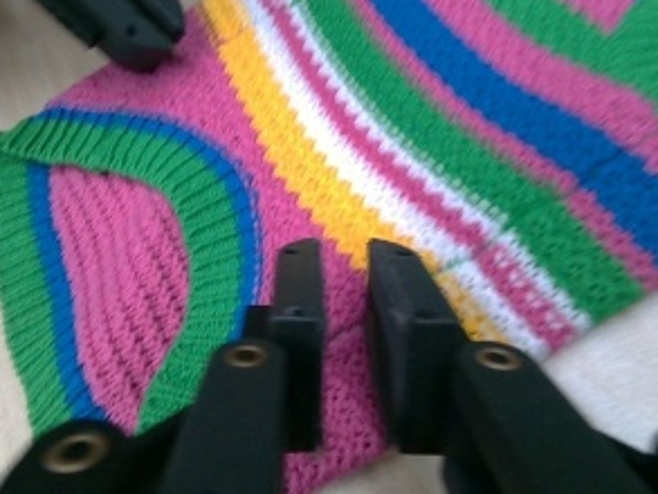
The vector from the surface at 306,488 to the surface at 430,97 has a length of 10.8 centimetres.
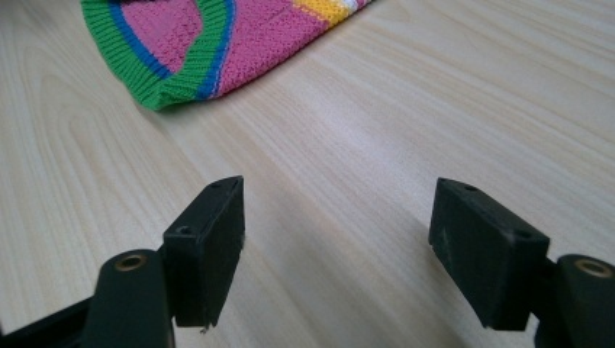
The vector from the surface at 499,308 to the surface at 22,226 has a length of 19.2 centimetres.
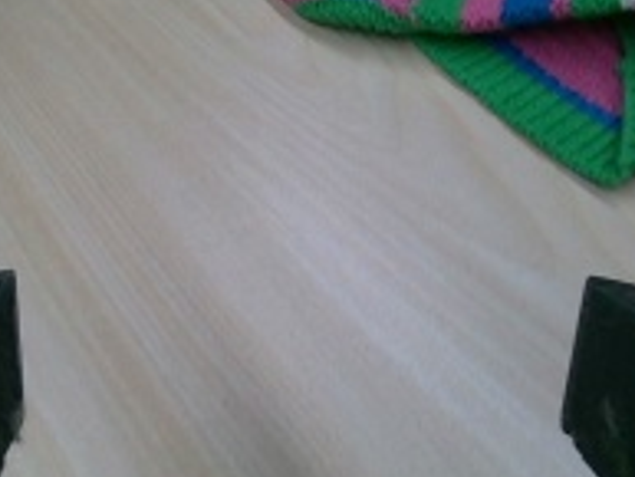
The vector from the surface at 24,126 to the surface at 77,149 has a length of 2.3 centimetres.
